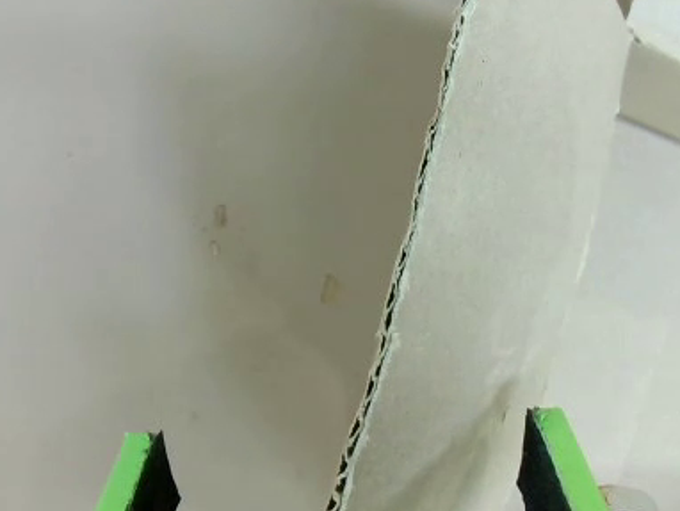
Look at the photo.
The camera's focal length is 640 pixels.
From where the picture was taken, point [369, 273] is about 11 in away.
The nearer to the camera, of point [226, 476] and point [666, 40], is point [666, 40].
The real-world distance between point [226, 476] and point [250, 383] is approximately 2 in.
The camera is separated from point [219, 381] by 11 in.
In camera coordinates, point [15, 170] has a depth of 10 in.
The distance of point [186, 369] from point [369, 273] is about 4 in.
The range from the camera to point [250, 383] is 11 in.
